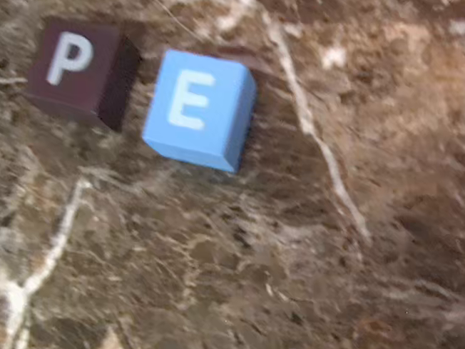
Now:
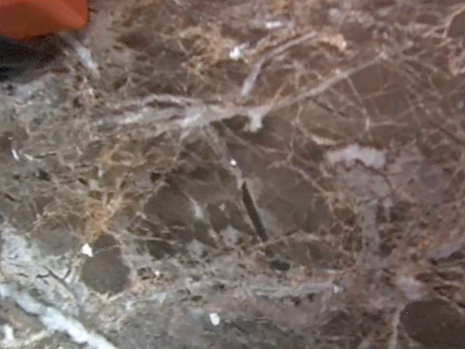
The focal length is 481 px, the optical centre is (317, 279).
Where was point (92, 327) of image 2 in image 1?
out of view
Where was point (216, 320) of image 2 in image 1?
out of view
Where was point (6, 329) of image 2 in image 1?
out of view
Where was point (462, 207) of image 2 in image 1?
out of view
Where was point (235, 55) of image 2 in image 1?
out of view
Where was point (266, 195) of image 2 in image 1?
out of view
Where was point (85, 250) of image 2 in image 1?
out of view
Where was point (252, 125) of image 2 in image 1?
out of view
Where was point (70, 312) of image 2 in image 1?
out of view
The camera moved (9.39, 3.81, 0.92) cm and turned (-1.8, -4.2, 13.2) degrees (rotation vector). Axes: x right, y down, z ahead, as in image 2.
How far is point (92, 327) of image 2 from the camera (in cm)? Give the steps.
In image 1: out of view, so can't triangulate
Estimated depth: about 14.6 cm
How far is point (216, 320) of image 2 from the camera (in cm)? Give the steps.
In image 1: out of view, so can't triangulate
Estimated depth: about 13.7 cm
